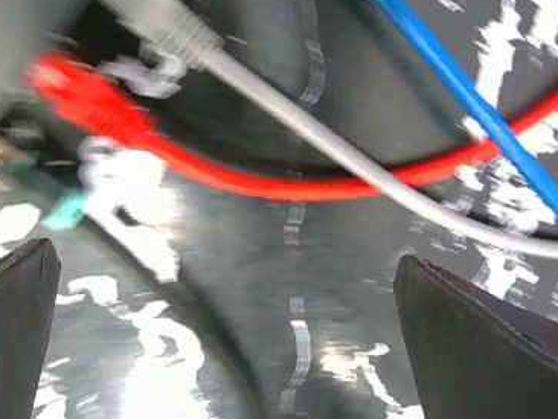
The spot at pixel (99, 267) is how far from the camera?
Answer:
Around 193 mm.
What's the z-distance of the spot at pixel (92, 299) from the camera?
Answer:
That's 198 mm.
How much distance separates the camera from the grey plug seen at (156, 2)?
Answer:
That's 149 mm.
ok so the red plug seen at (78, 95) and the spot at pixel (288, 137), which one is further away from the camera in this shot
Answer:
Farther: the spot at pixel (288, 137)
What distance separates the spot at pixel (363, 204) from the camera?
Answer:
Its depth is about 207 mm.
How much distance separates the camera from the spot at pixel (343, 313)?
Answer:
It's 225 mm away.
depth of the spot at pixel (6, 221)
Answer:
It's about 179 mm away.
